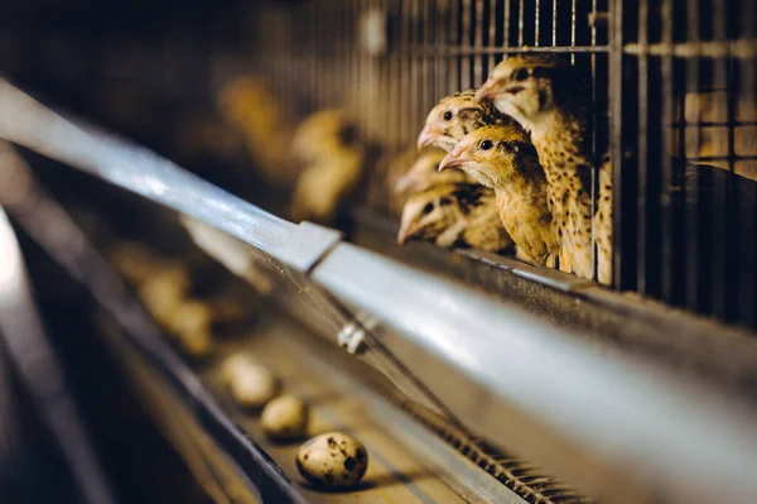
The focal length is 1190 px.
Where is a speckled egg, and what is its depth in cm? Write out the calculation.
Location: (332, 460)
Edge pixels: (297, 460), (367, 461)
Apparent span = √((367 − 297)² + (461 − 460)²) = 70 px
Actual span ≈ 3.3 cm
Distance from the camera = focal length × actual span / apparent span = 1190 × 3.3 / 70 = 56.1 cm
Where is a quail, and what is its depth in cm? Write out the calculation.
Location: (559, 149)
Edge pixels: (526, 53), (607, 281)
Apparent span = √((607 − 526)² + (281 − 53)²) = 242 px
Actual span ≈ 10.8 cm
Distance from the camera = focal length × actual span / apparent span = 1190 × 10.8 / 242 = 53.1 cm
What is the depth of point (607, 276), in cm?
53.1
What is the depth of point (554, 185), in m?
0.547
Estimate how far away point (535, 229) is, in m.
0.557
